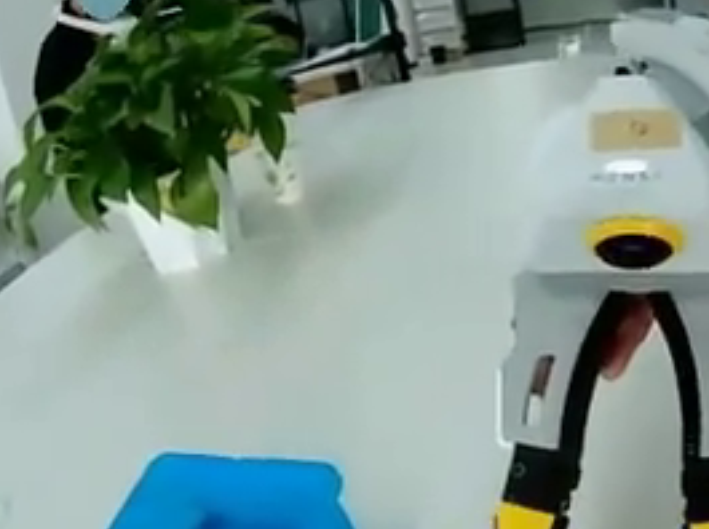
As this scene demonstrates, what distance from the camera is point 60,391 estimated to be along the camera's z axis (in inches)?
20.62

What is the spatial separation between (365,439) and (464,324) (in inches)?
5.08

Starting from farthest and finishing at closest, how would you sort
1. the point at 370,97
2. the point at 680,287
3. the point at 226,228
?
1. the point at 370,97
2. the point at 226,228
3. the point at 680,287

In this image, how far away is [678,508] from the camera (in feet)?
0.71

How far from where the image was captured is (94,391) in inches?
19.69

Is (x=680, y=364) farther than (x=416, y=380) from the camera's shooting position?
No

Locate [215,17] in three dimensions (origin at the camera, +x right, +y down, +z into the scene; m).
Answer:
(-0.176, -0.287, 0.611)

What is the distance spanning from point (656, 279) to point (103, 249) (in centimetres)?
98.3

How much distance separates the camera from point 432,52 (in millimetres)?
5489

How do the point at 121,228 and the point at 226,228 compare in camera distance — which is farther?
the point at 121,228

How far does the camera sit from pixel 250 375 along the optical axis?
1.461 feet

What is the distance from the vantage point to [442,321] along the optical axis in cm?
43.2

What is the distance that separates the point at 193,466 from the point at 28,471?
0.25 m

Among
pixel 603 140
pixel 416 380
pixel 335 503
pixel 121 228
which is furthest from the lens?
pixel 121 228

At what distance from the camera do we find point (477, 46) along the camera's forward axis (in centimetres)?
542.1

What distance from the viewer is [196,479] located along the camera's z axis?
292mm

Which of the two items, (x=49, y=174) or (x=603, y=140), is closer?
(x=603, y=140)

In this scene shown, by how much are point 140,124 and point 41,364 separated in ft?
0.98

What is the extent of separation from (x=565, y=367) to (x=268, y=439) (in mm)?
239

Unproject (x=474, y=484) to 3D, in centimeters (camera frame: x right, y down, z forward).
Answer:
(6.0, 11.7, 27.8)

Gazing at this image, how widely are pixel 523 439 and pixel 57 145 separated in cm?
60.6

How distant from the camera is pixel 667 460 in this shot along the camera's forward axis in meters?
0.24

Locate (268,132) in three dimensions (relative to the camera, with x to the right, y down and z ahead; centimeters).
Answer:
(-10.7, -15.7, 66.2)
